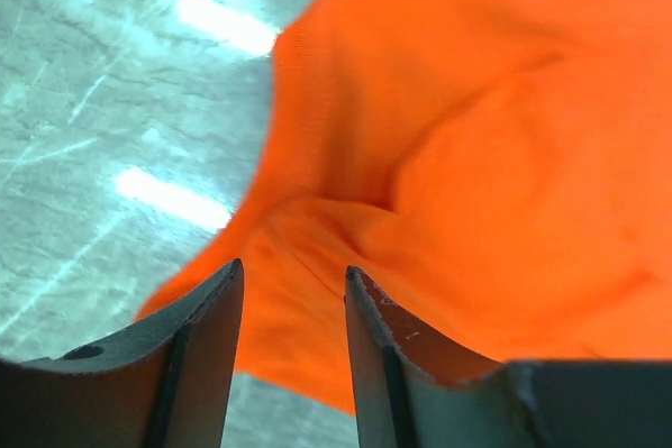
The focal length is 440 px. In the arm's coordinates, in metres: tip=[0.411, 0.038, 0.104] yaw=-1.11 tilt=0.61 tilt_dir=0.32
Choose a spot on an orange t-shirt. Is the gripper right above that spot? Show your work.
Orange t-shirt: pixel (468, 148)
Going straight down, the gripper lands at: (284, 209)
Offset right in the image ≈ 0.096 m
Offset up in the image ≈ 0.032 m
Image right, in the arm's axes = (cos(yaw), sin(yaw)) = (cos(-1.11), sin(-1.11)) = (0.445, -0.896)
Image up, in the arm's axes = (-sin(yaw), cos(yaw)) = (0.896, 0.445)
Move = offset right × image right + offset up × image up = 0.096 × (0.445, -0.896) + 0.032 × (0.896, 0.445) = (0.071, -0.072) m
Target = tip + move = (0.411, 0.038) + (0.071, -0.072) = (0.482, -0.034) m
Length of the move = √(0.071² + (-0.072)²) = 0.101 m
Lined up (within 0.02 m)? 0.101 ≥ 0.02, so no
